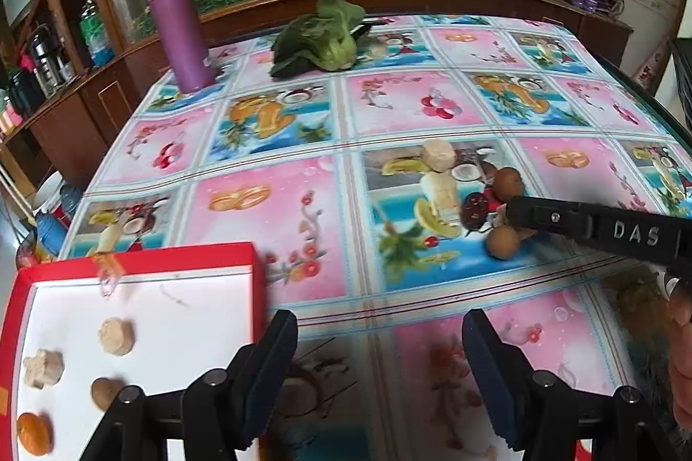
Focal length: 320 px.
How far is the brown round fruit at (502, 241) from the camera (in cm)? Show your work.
Physical span: about 2.0 cm
Edge pixels: (495, 257), (510, 227)
Span in the image = sqrt((510 - 495)^2 + (257 - 227)^2) = 34 px
Depth = focal length * physical span / span in the image = 320 * 2.0 / 34 = 18.8 cm
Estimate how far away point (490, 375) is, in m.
0.082
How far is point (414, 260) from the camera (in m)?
0.194
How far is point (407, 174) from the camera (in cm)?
23.7
